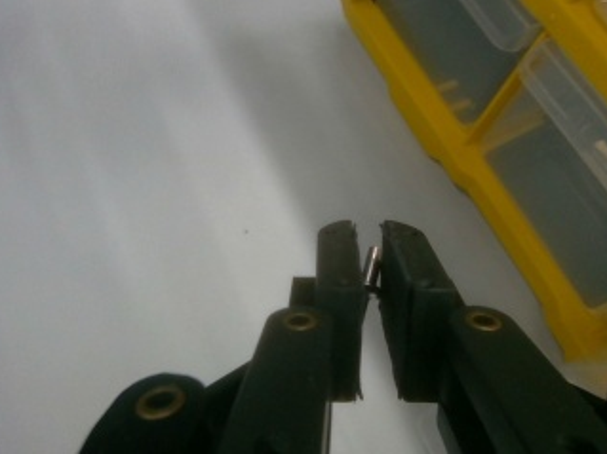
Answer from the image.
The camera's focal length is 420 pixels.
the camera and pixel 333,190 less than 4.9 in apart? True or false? False
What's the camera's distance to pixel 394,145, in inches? Roughly 10.1 in from the viewpoint.
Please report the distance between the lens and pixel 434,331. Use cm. Approximately 7.4 cm.
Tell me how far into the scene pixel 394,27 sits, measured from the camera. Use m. About 0.256 m from the camera.
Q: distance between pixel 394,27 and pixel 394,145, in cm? Somewhere around 7.4 cm.
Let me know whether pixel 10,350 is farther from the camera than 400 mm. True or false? False
